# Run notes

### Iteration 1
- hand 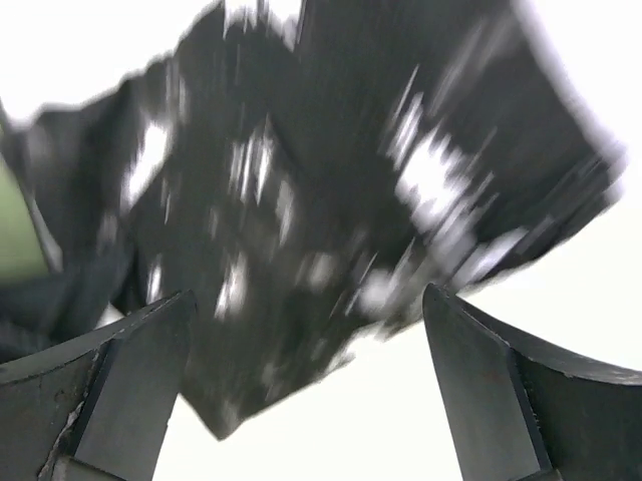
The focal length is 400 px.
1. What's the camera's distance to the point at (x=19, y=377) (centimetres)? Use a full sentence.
The point at (x=19, y=377) has a depth from the camera of 6.8 cm.
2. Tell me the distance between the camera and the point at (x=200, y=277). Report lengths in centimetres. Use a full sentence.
In this image, the depth of the point at (x=200, y=277) is roughly 27.5 cm.
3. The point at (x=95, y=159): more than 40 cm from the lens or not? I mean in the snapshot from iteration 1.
No
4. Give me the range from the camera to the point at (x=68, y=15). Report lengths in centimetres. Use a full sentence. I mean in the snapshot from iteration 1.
The image puts the point at (x=68, y=15) at a depth of 29.3 cm.

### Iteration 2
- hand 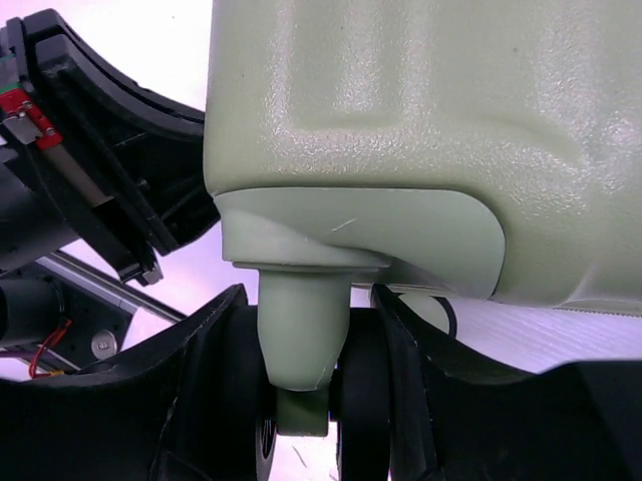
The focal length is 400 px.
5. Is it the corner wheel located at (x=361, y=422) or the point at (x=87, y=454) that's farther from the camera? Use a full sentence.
Ranking the corner wheel located at (x=361, y=422) and the point at (x=87, y=454) by depth, the farther comes out as the corner wheel located at (x=361, y=422).
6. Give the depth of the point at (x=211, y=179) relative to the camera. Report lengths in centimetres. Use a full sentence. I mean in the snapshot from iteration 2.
In camera coordinates, the point at (x=211, y=179) has a depth of 9.0 cm.
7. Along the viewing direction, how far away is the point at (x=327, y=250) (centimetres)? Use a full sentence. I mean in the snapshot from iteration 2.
The distance from the camera to the point at (x=327, y=250) comes out to 9.0 cm.
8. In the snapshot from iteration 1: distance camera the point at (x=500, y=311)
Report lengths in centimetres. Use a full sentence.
The point at (x=500, y=311) has a depth from the camera of 21.8 cm.
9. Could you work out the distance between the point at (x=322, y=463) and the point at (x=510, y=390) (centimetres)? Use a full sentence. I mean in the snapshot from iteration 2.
The direct distance between the point at (x=322, y=463) and the point at (x=510, y=390) works out to 31.9 cm.
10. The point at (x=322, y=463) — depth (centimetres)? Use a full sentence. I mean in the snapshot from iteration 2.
The point at (x=322, y=463) has a depth from the camera of 31.8 cm.
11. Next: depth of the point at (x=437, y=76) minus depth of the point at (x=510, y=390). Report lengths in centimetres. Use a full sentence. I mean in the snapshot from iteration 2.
Seen from the camera, the point at (x=437, y=76) lies further off than the point at (x=510, y=390) by about 4.1 cm.
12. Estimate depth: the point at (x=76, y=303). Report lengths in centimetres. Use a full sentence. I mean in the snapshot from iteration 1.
The point at (x=76, y=303) is at a depth of 23.9 cm.
